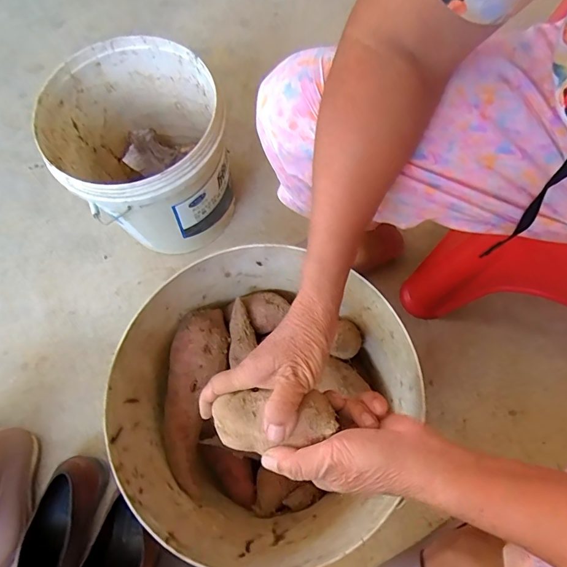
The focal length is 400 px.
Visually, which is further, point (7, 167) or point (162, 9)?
point (162, 9)

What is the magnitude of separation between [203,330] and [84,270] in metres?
0.387

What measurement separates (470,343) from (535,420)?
154mm

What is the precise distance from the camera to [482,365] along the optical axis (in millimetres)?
686

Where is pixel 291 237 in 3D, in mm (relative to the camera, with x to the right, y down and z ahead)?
(16, -90, 792)

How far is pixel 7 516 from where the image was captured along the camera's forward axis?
57.8 cm

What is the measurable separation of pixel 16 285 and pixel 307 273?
673 mm

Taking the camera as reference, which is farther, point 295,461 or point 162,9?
point 162,9

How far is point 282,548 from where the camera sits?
402 millimetres

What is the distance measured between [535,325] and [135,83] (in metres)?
0.794

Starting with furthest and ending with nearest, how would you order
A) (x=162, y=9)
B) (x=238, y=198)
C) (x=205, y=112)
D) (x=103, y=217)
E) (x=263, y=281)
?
1. (x=162, y=9)
2. (x=238, y=198)
3. (x=205, y=112)
4. (x=103, y=217)
5. (x=263, y=281)

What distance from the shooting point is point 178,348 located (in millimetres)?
493

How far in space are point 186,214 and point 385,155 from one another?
411 mm

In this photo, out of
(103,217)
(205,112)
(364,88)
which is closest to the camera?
(364,88)

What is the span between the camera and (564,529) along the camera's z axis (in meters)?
0.219

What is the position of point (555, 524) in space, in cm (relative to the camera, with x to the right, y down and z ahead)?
(14.9, 13.2, 22.2)

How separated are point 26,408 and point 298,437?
0.614 meters

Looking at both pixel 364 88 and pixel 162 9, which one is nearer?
pixel 364 88

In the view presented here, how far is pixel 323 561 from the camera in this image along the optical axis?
34.8 centimetres

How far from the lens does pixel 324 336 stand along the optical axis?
1.017 feet

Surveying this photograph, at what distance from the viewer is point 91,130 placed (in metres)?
0.672

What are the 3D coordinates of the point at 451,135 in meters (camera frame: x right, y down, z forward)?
(0.144, -0.126, 0.346)

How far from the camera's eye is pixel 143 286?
77.2cm
